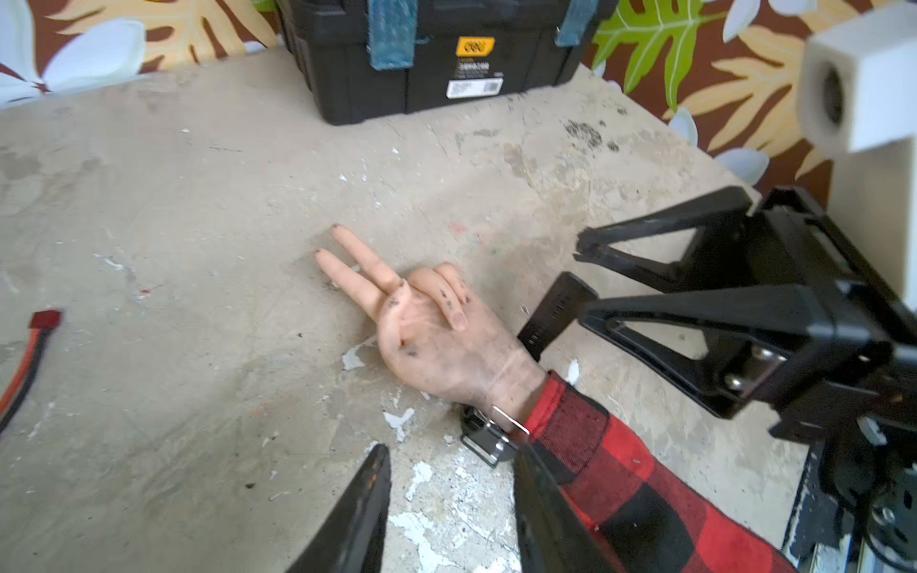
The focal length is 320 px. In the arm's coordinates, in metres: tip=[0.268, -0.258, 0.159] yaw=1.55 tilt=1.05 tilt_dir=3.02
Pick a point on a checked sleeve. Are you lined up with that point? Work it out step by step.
Checked sleeve: at (645, 496)
Going straight down, the gripper lands at: (417, 487)
Gap right in the image ≈ 0.121 m
Gap up in the image ≈ -0.006 m
Image right, in the arm's axes = (cos(yaw), sin(yaw)) = (cos(1.55), sin(1.55)) = (0.021, 1.000)
Image up, in the arm's axes = (-sin(yaw), cos(yaw)) = (-1.000, 0.021)
Move = gap right * image right + gap up * image up = 0.121 * (0.021, 1.000) + (-0.006) * (-1.000, 0.021) = (0.009, 0.121) m
Goal = tip + move = (0.268, -0.258) + (0.009, 0.121) = (0.277, -0.137) m
Distance to move = sqrt(0.009^2 + 0.121^2) = 0.121 m
Lined up (within 0.02 m)? 0.121 >= 0.02, so no
